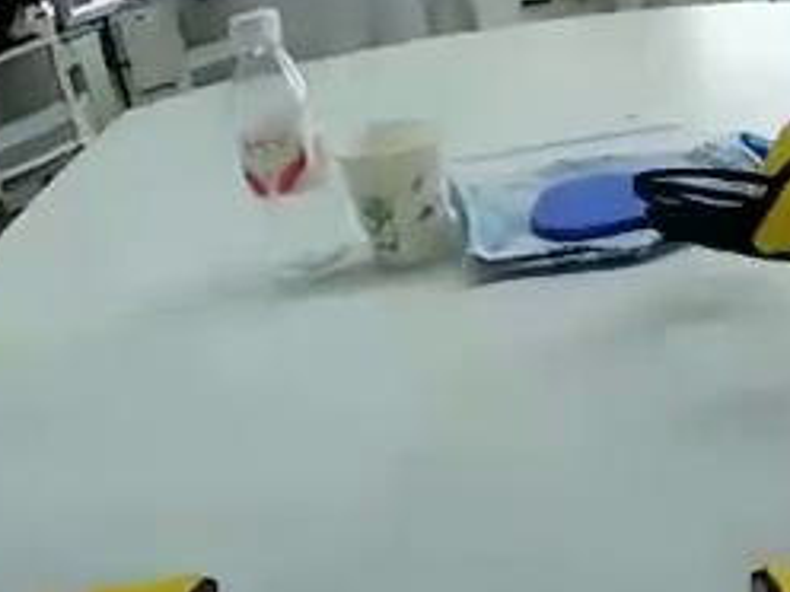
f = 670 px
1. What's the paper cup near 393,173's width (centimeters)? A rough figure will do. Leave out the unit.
6
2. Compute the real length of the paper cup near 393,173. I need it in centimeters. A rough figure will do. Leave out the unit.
9
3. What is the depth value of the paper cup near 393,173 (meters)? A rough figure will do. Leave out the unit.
0.39
